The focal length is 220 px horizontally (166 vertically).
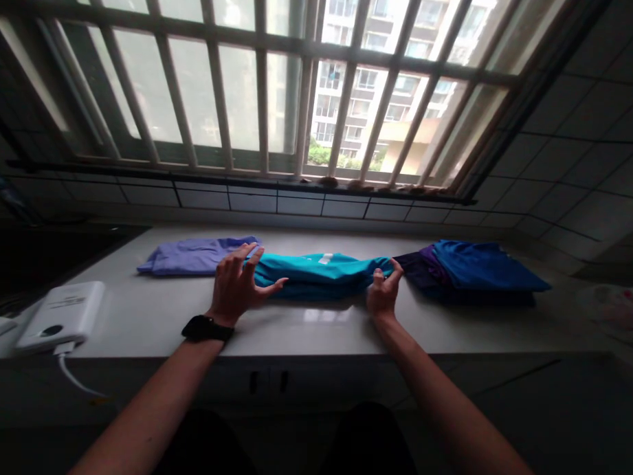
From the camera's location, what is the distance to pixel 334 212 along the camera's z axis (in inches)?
29.13

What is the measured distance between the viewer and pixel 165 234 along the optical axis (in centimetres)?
62.5

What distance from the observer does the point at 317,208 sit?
2.396 feet

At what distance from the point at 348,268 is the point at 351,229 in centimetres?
38.0

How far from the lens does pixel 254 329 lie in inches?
14.45

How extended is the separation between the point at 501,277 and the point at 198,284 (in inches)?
25.45

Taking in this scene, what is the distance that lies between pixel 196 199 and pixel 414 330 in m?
0.747

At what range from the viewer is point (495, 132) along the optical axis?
0.599 meters

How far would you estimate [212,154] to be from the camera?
0.622m

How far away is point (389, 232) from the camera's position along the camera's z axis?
82.2 cm

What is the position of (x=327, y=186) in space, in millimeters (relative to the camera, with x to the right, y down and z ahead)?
(35, -207, 681)

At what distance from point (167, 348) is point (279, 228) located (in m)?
0.522

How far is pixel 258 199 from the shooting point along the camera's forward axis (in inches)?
27.36

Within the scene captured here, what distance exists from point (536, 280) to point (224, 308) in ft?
2.084

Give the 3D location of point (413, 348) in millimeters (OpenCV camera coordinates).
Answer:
(144, 217, 308)

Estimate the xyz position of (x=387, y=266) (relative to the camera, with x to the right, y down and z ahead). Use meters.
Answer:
(0.148, 0.080, 0.446)

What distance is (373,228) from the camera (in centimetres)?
79.0
